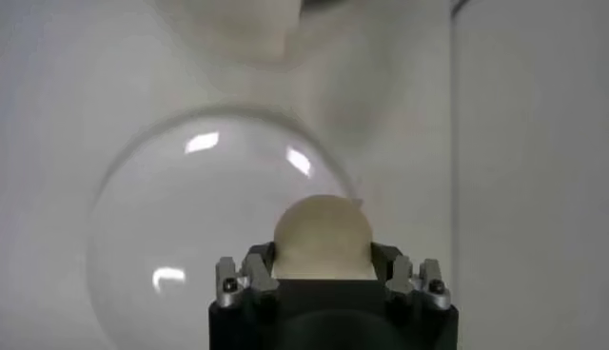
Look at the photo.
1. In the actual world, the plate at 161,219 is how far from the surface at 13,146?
approx. 0.191 metres
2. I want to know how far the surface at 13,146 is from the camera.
approx. 0.373 metres
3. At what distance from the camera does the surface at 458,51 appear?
approx. 0.450 metres
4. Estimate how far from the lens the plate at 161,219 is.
approx. 0.396 metres
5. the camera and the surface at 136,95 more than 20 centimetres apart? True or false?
true
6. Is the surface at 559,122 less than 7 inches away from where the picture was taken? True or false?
false
